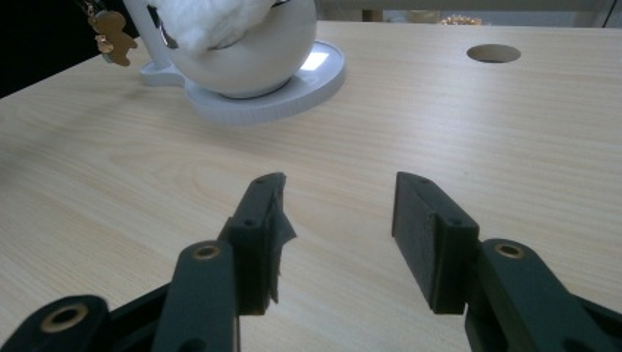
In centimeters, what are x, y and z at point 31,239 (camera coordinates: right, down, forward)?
(-19.1, 4.4, 21.7)

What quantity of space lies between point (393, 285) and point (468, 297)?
0.267 ft

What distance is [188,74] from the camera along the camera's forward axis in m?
0.264

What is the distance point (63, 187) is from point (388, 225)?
0.838 ft

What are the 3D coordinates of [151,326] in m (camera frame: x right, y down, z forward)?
(-0.030, 0.029, 0.061)

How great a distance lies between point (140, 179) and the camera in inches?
9.72

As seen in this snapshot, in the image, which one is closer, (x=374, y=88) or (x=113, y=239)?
(x=113, y=239)

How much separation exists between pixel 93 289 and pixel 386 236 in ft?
0.545

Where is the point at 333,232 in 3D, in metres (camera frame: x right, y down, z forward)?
(0.013, 0.032, 0.180)

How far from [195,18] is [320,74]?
123 mm

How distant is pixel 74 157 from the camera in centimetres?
28.7

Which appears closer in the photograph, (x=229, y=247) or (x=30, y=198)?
(x=229, y=247)

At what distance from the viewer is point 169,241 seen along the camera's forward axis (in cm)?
19.6

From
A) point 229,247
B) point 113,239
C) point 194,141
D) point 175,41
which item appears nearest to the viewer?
point 229,247

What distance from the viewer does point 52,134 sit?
0.328 m

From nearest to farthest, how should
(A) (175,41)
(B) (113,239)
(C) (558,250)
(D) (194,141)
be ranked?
(C) (558,250) → (B) (113,239) → (A) (175,41) → (D) (194,141)

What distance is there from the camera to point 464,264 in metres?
0.073

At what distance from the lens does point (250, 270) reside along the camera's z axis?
7.3 centimetres

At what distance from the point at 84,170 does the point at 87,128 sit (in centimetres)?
8.0

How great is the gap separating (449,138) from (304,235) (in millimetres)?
125

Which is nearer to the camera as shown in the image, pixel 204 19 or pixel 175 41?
pixel 204 19

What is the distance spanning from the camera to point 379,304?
146 millimetres

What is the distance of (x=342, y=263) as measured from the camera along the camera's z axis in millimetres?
165
